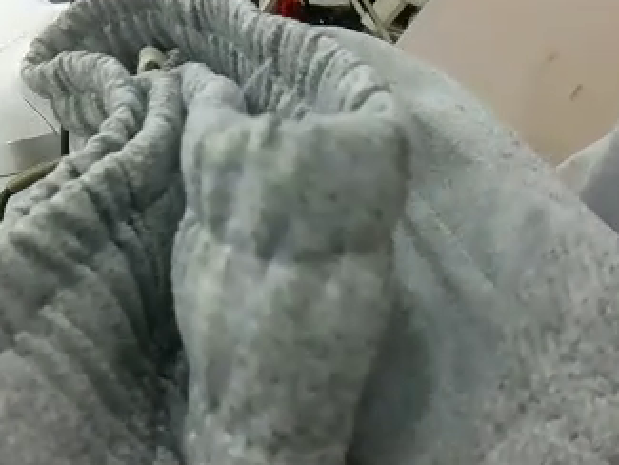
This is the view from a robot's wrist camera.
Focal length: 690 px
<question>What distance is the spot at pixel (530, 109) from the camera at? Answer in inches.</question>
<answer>18.0 inches</answer>
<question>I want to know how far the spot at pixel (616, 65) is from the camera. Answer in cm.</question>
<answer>39.5 centimeters</answer>
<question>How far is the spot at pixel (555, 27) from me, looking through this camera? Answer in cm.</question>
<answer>48.5 centimeters</answer>
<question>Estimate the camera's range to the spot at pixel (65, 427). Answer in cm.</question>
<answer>8.4 centimeters</answer>
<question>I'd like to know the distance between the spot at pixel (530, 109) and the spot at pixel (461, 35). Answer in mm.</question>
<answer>197 millimeters</answer>
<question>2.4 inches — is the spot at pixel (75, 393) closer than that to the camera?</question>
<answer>no</answer>
